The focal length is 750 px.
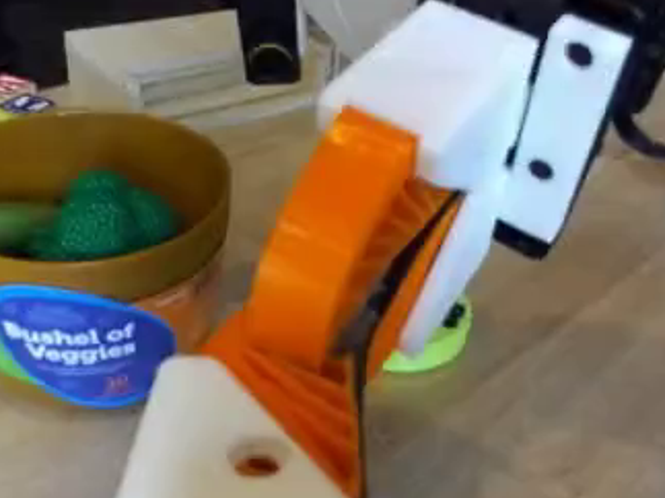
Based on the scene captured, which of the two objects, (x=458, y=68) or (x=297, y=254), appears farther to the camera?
(x=458, y=68)

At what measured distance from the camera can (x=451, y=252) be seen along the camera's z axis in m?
0.23

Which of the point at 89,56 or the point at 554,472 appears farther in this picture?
the point at 89,56

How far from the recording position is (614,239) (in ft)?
1.78

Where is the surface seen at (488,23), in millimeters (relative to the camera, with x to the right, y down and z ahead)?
(39, -55, 186)

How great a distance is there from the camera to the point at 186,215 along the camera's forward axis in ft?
1.31

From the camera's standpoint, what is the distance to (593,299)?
1.575ft

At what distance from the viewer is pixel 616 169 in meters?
0.64

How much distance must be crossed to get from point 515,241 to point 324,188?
130 millimetres

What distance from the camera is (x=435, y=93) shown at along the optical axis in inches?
6.38

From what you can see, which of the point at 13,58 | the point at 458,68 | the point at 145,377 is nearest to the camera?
the point at 458,68

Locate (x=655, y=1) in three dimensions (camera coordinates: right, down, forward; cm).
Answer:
(8.0, -6.1, 18.5)

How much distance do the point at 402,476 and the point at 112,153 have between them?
0.748ft

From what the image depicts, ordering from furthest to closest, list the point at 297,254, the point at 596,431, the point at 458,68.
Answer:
the point at 596,431 > the point at 458,68 > the point at 297,254

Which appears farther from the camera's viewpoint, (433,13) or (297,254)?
(433,13)

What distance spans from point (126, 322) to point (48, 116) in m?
0.14

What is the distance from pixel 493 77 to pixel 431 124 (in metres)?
0.03

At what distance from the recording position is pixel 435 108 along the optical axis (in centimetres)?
15.9

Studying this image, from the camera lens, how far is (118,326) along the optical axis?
321mm

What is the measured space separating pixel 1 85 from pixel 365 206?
0.51 meters

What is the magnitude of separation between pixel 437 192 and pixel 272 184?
0.40m

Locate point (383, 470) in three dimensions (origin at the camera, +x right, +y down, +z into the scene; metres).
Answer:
(0.025, 0.105, 0.351)

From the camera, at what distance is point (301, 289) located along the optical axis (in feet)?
0.44
